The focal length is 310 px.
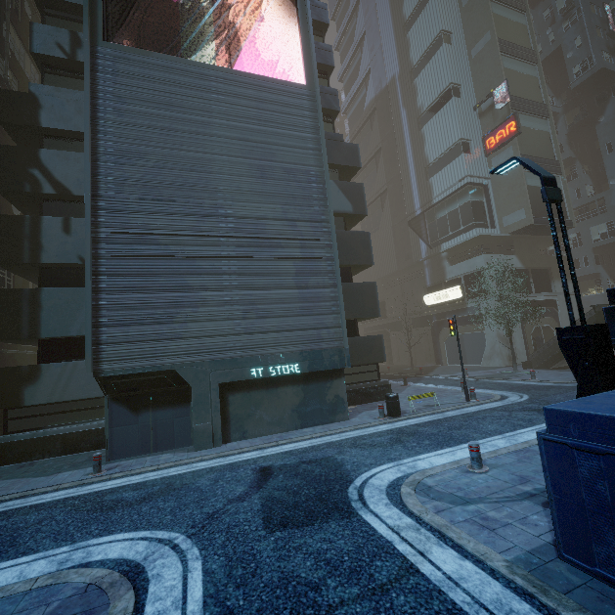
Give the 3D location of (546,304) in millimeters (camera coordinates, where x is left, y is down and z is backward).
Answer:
(-23313, -263, -30596)

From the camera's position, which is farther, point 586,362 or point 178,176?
point 178,176

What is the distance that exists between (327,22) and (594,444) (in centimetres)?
2516

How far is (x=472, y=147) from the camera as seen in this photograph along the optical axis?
30.8 m

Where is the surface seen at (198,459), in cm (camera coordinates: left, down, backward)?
(343, 479, -984)

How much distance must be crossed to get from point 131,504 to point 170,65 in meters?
15.3

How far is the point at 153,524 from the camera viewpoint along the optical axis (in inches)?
240

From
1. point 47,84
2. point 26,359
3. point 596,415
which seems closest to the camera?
point 596,415

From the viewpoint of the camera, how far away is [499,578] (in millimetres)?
3960

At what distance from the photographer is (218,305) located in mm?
11700

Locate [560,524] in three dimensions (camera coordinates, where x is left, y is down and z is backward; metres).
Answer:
(-3.35, 2.88, -4.12)

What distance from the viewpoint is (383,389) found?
1680 cm

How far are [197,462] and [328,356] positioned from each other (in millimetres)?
6011

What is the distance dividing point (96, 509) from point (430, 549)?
7055 millimetres

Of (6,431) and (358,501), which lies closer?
(358,501)

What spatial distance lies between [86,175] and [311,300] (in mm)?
9111

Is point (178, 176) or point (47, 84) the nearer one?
point (178, 176)

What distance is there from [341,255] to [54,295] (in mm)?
13169

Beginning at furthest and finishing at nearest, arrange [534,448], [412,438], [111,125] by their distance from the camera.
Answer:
[111,125]
[412,438]
[534,448]

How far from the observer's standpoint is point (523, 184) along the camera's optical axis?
27.8 meters

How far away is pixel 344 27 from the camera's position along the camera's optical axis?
165 ft

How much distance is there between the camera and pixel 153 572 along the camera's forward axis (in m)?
4.70

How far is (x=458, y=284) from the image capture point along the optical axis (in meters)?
30.4
